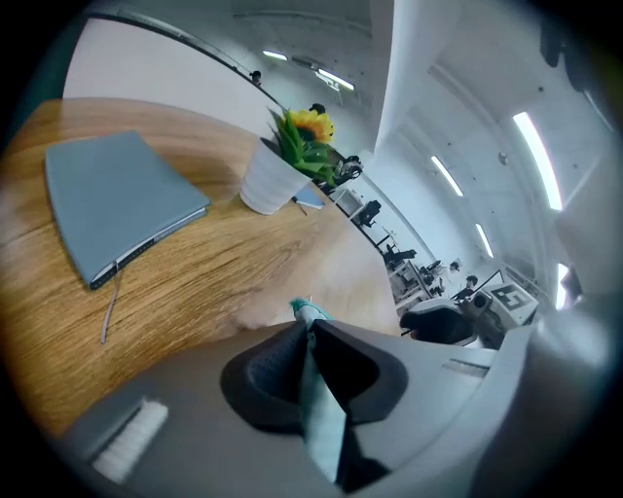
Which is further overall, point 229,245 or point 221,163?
point 221,163

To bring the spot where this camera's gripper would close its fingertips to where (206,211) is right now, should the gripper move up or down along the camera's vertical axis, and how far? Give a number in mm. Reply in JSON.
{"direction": "up", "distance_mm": 99}

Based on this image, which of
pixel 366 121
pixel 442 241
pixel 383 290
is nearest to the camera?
pixel 383 290

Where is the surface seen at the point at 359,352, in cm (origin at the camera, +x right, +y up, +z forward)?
(2.4, -5.2, 6.1)

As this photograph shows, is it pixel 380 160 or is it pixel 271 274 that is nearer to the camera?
pixel 271 274

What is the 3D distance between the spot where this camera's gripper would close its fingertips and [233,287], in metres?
0.089

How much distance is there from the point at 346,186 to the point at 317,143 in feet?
15.059

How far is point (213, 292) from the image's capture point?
4.52 inches

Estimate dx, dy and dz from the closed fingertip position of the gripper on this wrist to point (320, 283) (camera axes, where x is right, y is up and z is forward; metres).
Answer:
(0.007, -0.006, 0.125)

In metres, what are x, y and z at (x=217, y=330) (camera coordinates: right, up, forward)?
(-0.076, -0.067, 0.098)

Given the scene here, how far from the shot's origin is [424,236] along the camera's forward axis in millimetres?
3961

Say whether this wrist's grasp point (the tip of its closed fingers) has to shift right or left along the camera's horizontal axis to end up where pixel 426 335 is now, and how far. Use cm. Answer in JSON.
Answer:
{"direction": "right", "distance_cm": 15.0}

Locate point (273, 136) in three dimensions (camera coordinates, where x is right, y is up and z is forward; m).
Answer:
(-0.241, 0.698, 0.781)

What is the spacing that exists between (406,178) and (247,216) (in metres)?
4.924

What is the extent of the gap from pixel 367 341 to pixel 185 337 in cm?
12.4

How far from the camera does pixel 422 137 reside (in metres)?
2.649

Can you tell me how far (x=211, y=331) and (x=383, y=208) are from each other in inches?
191.90

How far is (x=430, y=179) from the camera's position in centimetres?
341.2

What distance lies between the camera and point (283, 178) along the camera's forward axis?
7.64 inches

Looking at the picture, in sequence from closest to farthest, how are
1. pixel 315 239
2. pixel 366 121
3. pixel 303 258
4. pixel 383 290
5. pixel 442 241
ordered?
pixel 303 258 < pixel 315 239 < pixel 383 290 < pixel 366 121 < pixel 442 241

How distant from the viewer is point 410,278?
404.2 centimetres

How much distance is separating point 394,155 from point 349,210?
7.182 ft

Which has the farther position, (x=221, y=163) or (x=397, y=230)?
(x=397, y=230)

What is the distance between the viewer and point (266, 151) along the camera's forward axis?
6.65 inches

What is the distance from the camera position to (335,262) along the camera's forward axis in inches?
12.60

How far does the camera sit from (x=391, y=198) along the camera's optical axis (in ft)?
13.096

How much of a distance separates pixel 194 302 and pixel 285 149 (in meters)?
0.202
